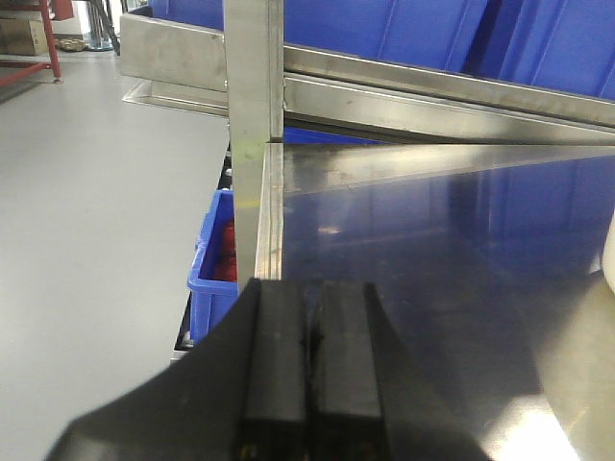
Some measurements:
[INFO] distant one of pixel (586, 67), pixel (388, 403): pixel (586, 67)
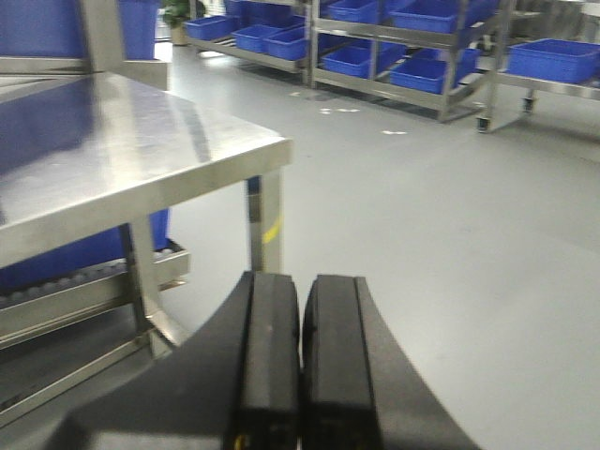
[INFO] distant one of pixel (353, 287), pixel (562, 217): pixel (562, 217)
